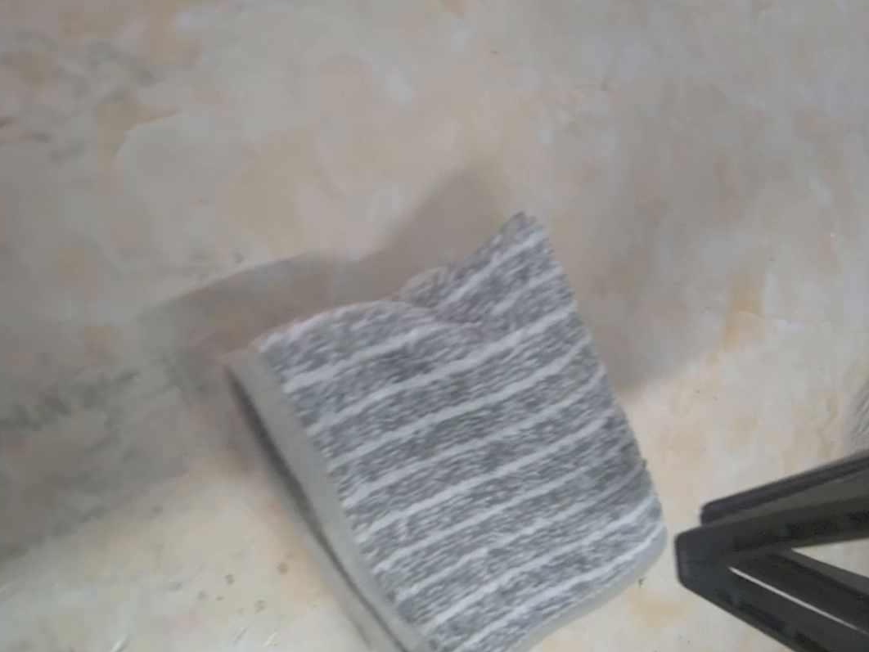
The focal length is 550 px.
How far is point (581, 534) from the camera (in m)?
0.18
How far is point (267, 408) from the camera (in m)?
0.14
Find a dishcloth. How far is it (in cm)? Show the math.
Location: (443, 428)
Endpoints: (385, 300), (543, 635)
Size in pixels = √((543 − 385)² + (635 − 300)²) = 370 px
True size ≈ 11.2 cm
Distance from the camera = focal length × true size / size in pixels = 550 × 11.2 / 370 = 16.6 cm
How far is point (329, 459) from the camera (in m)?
0.15
